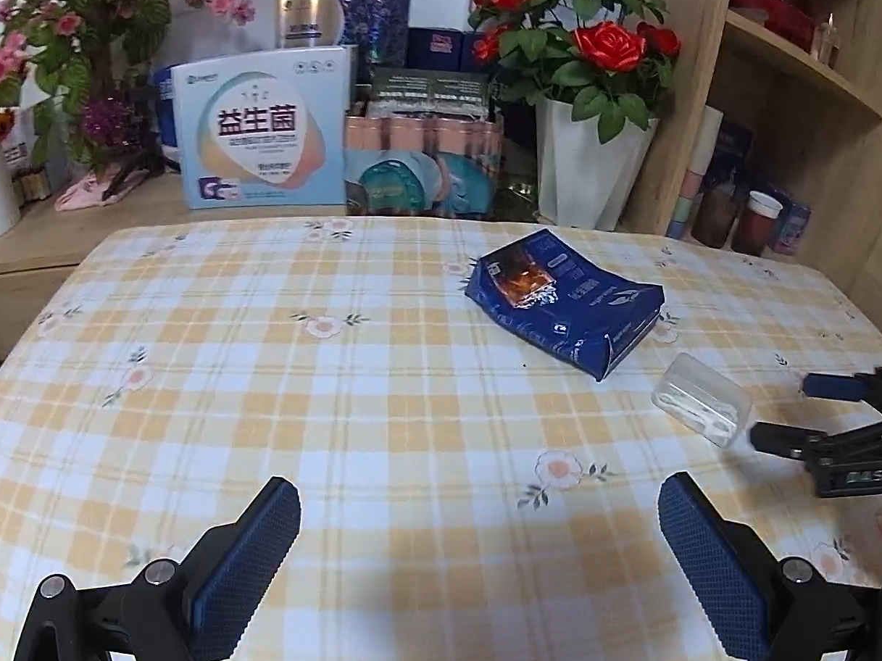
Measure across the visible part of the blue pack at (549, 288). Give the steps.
Real span ≈ 15.3 cm
Edges: (488, 254), (639, 339)
Apparent span = √((639 - 488)² + (339 - 254)²) = 173 px
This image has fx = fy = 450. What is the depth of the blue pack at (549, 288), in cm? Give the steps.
Distance = focal length · real span / apparent span = 450 · 15.3 / 173 = 39.8 cm
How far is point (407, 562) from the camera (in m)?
0.22
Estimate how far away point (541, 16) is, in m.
0.41
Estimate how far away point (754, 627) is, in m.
0.06
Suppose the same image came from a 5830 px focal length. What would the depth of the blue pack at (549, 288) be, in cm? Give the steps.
Distance = focal length · real span / apparent span = 5830 · 15.3 / 173 = 515.6 cm
